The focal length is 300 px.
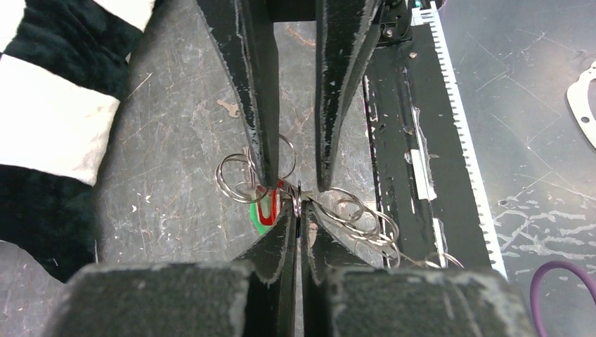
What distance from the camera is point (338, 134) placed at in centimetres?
10.7

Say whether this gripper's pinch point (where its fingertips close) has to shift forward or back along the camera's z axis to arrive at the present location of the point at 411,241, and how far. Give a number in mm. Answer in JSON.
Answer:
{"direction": "forward", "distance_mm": 215}

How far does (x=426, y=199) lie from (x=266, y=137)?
0.32m

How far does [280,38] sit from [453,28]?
0.28 m

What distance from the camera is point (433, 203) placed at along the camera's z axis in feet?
1.22

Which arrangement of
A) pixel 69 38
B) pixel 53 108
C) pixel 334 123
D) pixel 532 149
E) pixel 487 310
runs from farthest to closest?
pixel 69 38, pixel 53 108, pixel 532 149, pixel 334 123, pixel 487 310

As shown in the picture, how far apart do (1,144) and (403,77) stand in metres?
0.52

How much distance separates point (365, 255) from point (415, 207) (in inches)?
3.46

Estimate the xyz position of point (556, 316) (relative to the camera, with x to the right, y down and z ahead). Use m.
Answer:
(0.263, 0.152, 0.311)

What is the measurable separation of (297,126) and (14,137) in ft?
1.16

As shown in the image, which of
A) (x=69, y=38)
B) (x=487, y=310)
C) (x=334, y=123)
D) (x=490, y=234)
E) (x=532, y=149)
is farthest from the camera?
(x=69, y=38)

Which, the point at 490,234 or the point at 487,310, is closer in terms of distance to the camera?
the point at 487,310

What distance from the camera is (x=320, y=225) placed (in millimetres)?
112

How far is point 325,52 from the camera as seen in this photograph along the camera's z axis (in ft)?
0.30

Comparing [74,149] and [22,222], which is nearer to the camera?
[22,222]

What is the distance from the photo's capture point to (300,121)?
0.45m

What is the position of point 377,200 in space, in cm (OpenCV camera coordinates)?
(9.5, 4.0, 39.0)

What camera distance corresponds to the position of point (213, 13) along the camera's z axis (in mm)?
87

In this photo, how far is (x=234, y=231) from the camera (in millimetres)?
407

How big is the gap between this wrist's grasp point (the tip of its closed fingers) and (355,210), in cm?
25.3

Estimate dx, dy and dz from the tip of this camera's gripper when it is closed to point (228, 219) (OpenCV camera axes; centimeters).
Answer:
(-9.9, 5.0, 26.6)

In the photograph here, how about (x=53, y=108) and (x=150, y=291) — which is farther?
(x=53, y=108)

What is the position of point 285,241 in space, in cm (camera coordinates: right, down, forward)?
(-0.5, 2.3, 9.7)

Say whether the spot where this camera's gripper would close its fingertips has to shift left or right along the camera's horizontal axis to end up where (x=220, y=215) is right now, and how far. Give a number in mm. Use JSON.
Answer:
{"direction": "left", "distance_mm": 112}

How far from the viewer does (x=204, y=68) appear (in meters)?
0.53

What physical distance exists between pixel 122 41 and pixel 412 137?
1.590ft

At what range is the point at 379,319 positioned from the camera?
0.100 feet
